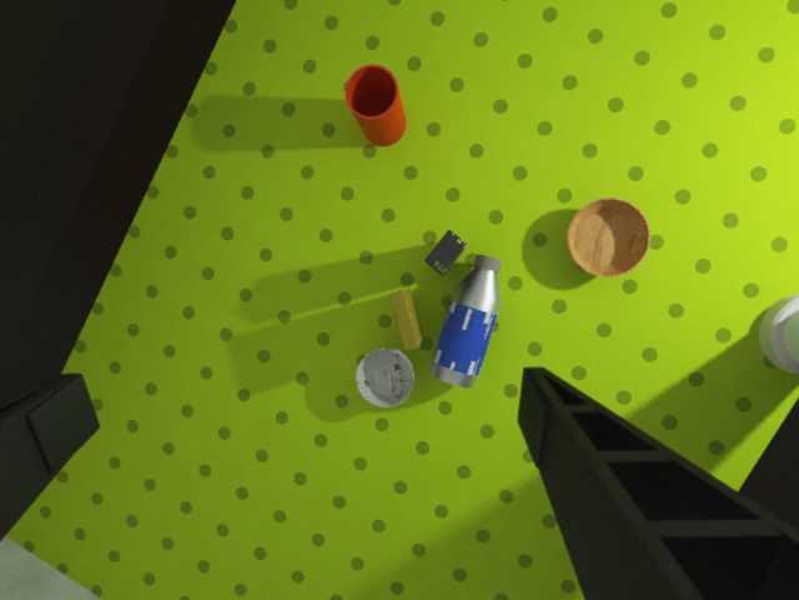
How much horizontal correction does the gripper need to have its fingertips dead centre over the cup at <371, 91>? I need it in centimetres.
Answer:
around 23 cm
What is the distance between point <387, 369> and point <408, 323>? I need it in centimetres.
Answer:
around 11 cm
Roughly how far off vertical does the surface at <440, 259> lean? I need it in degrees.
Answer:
around 90 deg
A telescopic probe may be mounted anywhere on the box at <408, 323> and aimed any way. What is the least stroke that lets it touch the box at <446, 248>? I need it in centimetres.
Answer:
around 4 cm
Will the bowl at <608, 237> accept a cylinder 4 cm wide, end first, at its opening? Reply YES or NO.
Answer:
YES
